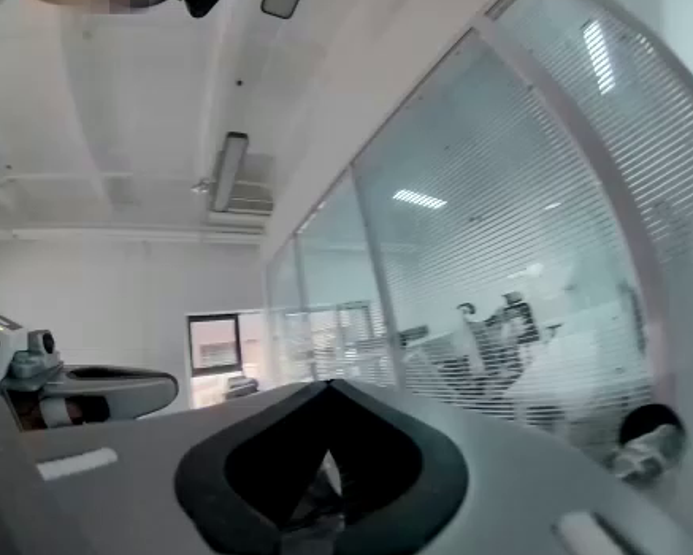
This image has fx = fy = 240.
the point at <460, 367> distance from viewpoint (centimetres): 88.8
excess range of the point at <402, 295> relative to the point at <493, 354> (centimetres): 32.1
farther from viewpoint the point at <341, 290> vs the point at <400, 322>: point at <341, 290>
